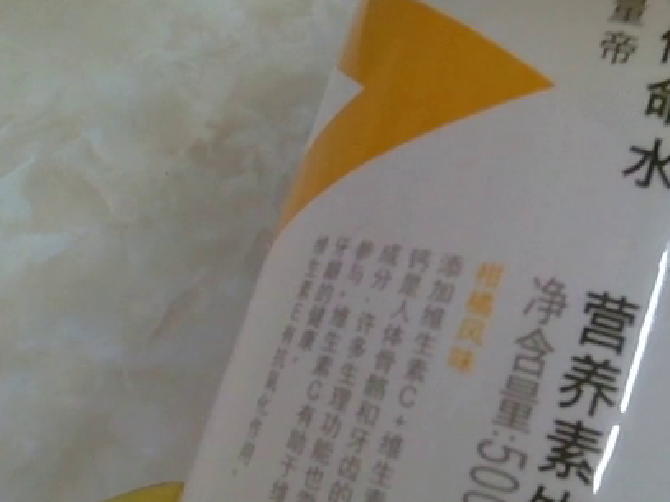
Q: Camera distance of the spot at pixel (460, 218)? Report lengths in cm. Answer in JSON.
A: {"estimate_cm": 5.6}
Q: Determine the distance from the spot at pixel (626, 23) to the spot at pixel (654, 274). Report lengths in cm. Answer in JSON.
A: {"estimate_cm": 2.3}
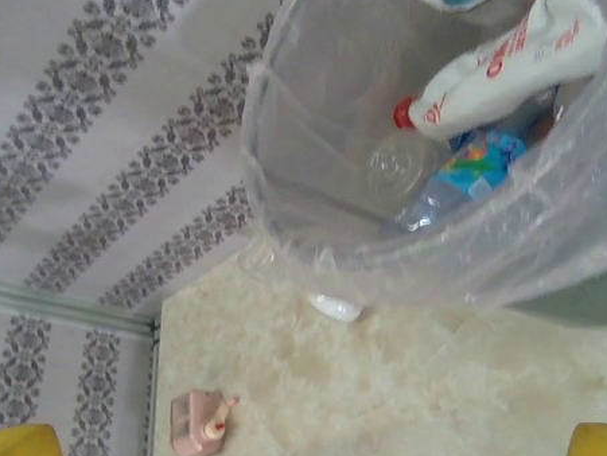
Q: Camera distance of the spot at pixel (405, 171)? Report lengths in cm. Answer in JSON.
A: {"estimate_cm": 42.7}
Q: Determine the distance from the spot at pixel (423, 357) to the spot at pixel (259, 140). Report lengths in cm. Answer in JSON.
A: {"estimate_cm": 30.2}
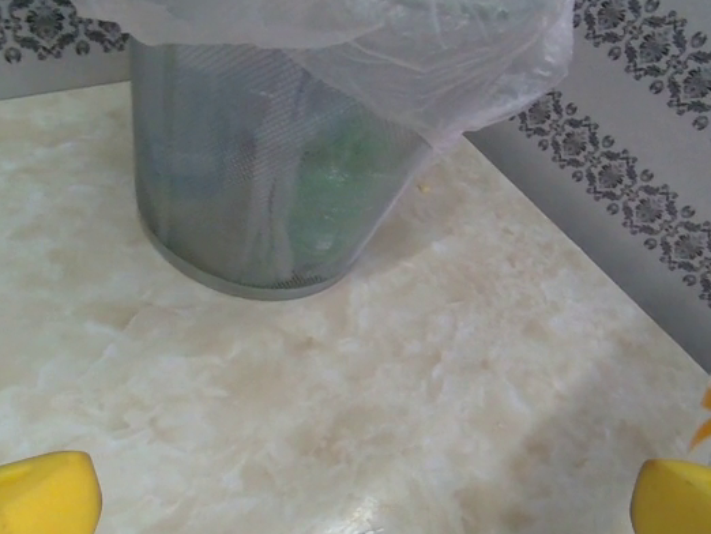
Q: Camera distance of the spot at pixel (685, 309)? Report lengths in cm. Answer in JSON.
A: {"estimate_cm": 62.5}
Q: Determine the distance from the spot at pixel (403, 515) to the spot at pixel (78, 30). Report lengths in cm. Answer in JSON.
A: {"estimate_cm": 49.8}
